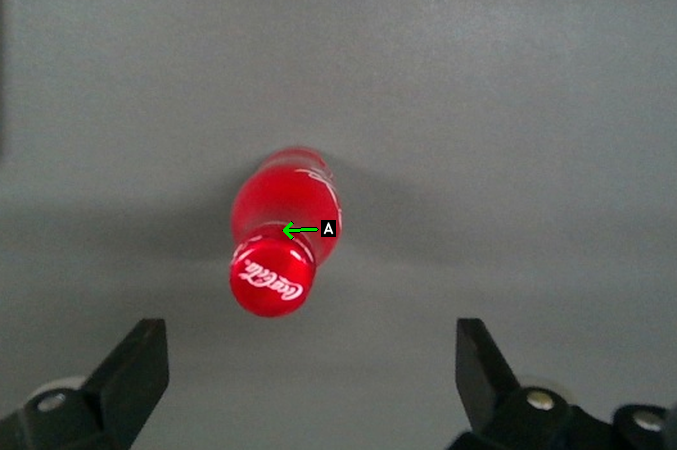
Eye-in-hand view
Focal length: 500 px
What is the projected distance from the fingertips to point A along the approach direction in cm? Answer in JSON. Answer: {"value_cm": 1.6}
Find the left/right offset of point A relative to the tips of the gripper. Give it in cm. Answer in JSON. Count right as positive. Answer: {"right_cm": -0.8}
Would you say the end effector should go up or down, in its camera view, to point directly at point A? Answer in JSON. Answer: {"value": "up"}
